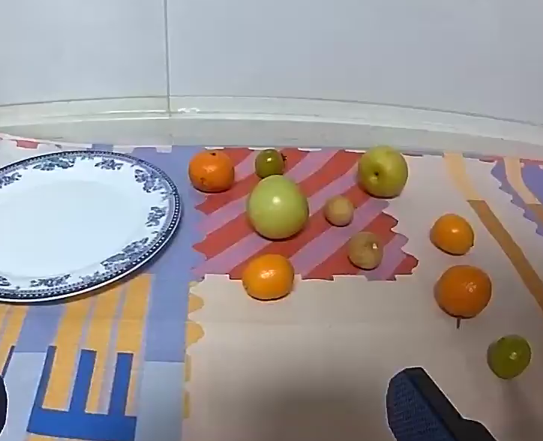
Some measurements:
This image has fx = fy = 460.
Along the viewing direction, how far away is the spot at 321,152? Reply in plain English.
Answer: The camera is separated from the spot at 321,152 by 49 centimetres.
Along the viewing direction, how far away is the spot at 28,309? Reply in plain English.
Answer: The camera is separated from the spot at 28,309 by 28 centimetres.
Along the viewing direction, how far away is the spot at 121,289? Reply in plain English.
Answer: The camera is separated from the spot at 121,289 by 31 centimetres.
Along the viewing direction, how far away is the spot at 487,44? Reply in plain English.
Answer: The camera is separated from the spot at 487,44 by 46 centimetres.
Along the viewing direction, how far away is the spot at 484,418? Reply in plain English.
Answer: The camera is separated from the spot at 484,418 by 25 centimetres.
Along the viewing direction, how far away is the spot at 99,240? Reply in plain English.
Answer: The camera is separated from the spot at 99,240 by 35 centimetres.
